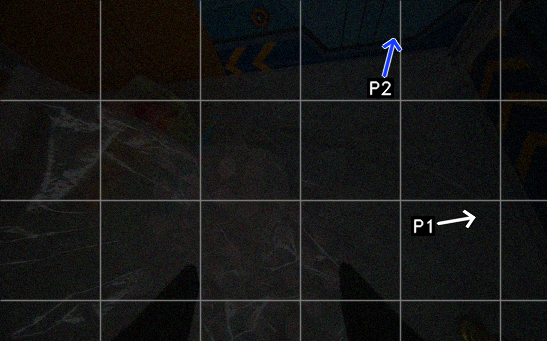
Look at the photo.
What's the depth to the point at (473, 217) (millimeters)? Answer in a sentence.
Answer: In this image, the depth of the point at (473, 217) is roughly 311 mm.
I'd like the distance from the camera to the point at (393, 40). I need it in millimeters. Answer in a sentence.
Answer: The estimated depth of the point at (393, 40) from the camera is 465 mm.
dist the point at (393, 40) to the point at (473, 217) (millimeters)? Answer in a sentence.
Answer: Measured in 3D, the distance from the point at (393, 40) to the point at (473, 217) is 392 mm.
